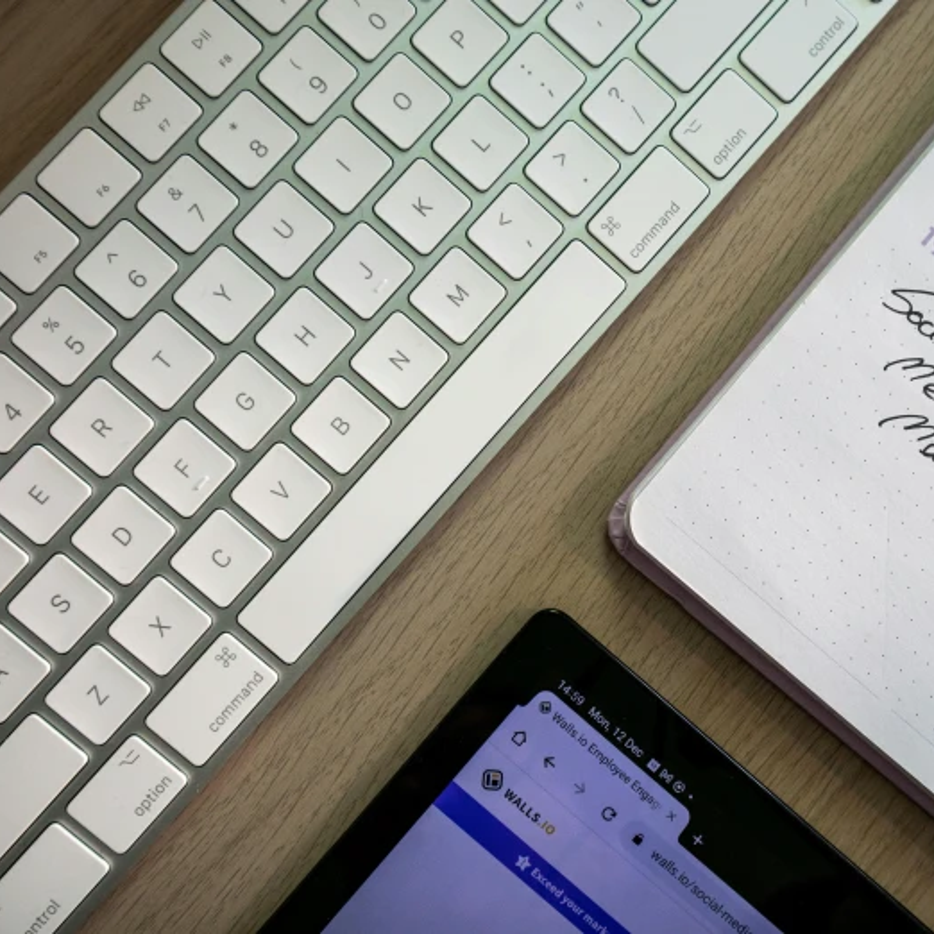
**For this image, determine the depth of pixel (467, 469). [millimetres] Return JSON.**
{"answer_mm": 305}

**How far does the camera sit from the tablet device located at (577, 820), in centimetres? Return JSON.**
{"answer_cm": 30.3}

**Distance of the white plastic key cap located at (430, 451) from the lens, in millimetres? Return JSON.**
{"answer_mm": 303}

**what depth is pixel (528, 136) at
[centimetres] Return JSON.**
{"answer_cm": 30.8}

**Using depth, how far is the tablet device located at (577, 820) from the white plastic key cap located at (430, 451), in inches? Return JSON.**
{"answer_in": 3.4}

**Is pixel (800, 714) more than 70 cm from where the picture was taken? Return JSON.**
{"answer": false}

